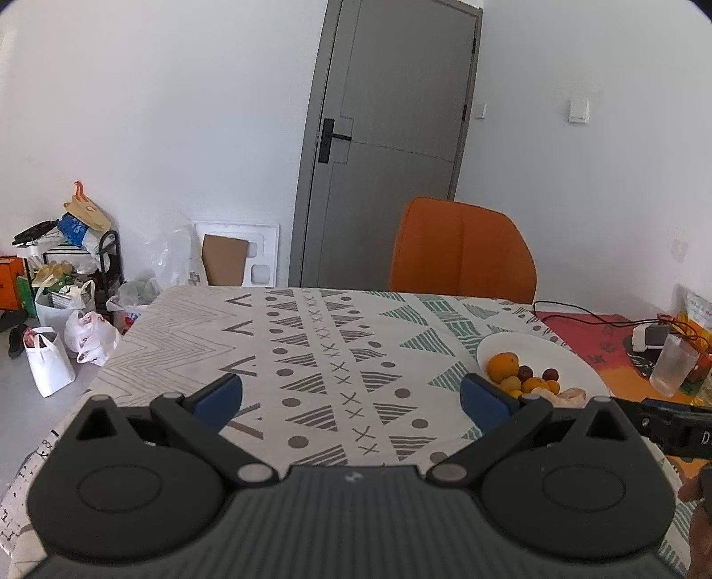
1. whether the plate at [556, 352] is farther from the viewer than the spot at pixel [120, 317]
Nope
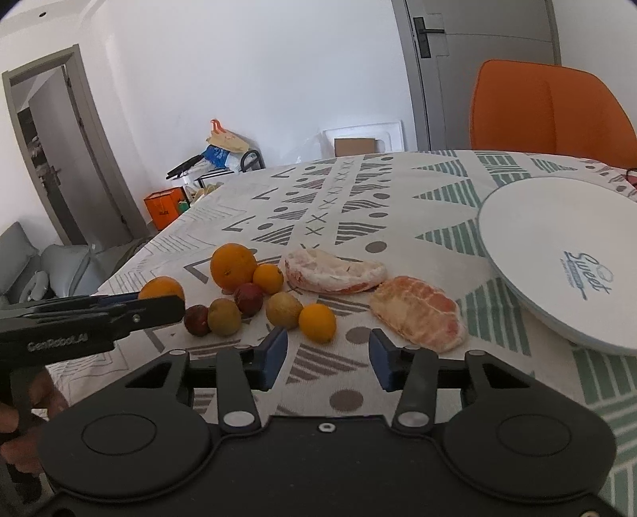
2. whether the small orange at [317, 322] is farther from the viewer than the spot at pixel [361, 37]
Nope
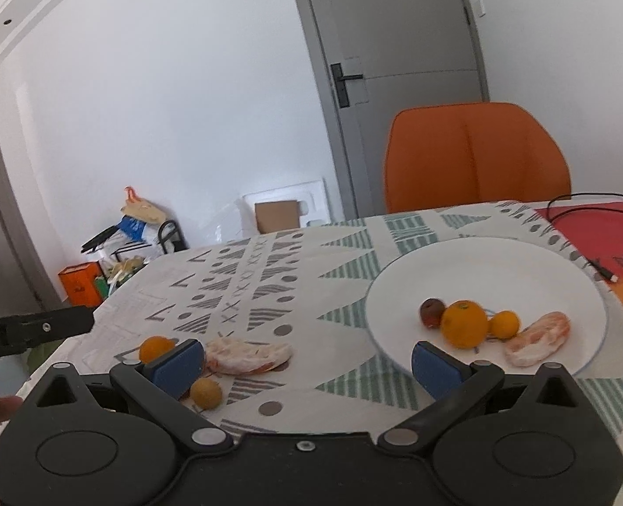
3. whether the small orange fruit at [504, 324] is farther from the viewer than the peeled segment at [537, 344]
Yep
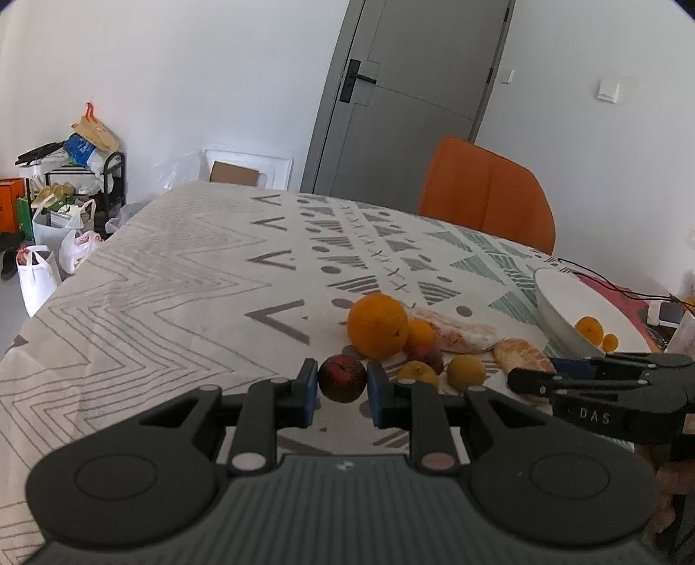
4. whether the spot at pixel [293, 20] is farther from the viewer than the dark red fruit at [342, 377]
Yep
